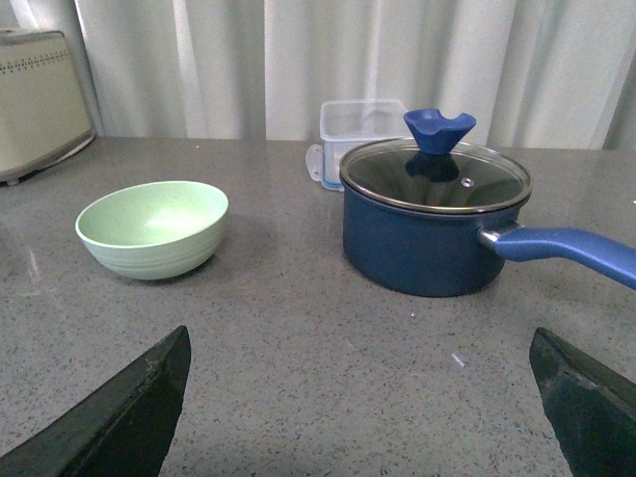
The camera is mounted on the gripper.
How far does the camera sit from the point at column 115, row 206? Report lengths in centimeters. 40.7
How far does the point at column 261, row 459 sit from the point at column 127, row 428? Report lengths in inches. 7.2
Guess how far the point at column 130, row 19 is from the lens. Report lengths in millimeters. 669
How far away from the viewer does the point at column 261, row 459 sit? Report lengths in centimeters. 23.0
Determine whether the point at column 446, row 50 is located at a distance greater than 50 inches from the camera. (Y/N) N
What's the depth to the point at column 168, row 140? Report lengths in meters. 0.755
